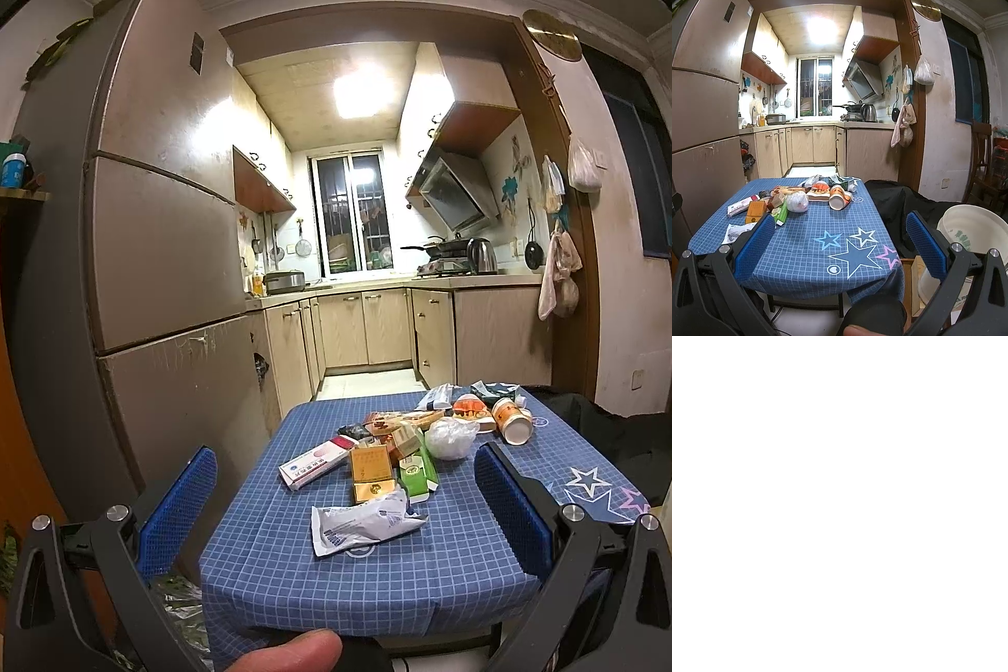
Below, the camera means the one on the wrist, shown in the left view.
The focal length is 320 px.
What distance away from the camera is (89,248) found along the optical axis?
1.208ft

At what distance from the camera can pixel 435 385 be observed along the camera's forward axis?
6.040ft

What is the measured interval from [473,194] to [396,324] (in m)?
1.38

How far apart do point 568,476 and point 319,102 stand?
270.2 centimetres

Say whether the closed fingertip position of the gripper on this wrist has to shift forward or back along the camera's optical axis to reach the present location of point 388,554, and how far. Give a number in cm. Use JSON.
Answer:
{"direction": "forward", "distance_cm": 15.3}

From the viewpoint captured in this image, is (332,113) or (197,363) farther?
(332,113)

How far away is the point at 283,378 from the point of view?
4.976 ft

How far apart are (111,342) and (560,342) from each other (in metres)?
1.58

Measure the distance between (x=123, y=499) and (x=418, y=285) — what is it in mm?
1903

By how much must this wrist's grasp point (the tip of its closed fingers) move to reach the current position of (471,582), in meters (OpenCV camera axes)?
(0.129, 0.198, 0.088)

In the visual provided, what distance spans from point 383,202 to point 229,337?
2815 mm

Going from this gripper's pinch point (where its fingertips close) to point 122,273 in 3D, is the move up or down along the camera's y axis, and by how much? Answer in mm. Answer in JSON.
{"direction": "up", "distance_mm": 149}

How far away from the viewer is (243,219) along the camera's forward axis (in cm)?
258.5

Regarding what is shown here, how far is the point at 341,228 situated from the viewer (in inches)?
126.25

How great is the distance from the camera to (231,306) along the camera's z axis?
848 mm

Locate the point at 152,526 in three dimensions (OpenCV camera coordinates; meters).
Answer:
(-0.048, 0.048, 0.061)

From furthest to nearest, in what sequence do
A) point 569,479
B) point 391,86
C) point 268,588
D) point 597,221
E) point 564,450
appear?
point 391,86 > point 597,221 > point 564,450 > point 569,479 > point 268,588

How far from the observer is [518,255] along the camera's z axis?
1.56 m

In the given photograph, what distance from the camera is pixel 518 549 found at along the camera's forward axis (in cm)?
6.3

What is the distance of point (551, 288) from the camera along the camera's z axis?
1052mm

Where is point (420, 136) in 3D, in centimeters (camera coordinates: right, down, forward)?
(58.0, -141.8, 186.4)

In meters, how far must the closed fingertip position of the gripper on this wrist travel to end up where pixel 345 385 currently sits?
2.49

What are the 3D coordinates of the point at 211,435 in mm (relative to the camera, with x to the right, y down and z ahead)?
(-292, 228, 673)

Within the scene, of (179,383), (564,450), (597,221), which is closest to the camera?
(564,450)

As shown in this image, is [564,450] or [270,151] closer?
[564,450]

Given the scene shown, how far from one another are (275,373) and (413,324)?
149.1 cm

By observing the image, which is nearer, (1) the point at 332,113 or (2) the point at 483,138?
(2) the point at 483,138
